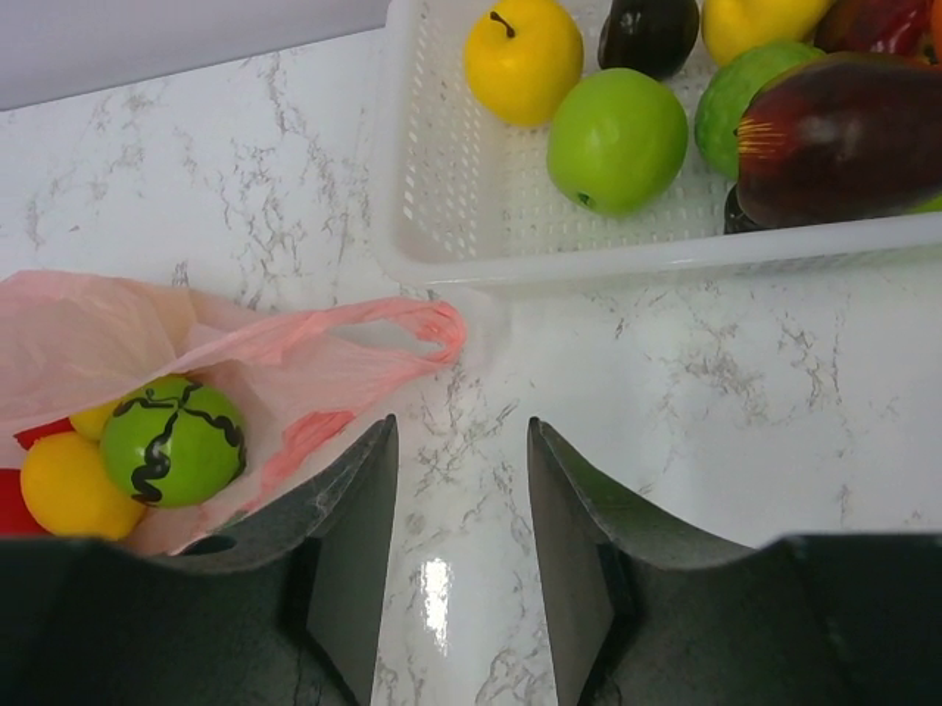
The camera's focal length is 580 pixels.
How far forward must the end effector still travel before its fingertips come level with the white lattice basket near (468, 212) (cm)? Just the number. 23.7
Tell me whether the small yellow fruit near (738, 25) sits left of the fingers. No.
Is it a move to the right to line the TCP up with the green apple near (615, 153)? Yes.
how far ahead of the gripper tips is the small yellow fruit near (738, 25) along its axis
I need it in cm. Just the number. 28.5
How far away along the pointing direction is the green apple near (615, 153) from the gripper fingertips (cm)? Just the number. 20.2
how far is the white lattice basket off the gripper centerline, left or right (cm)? right by 0.4
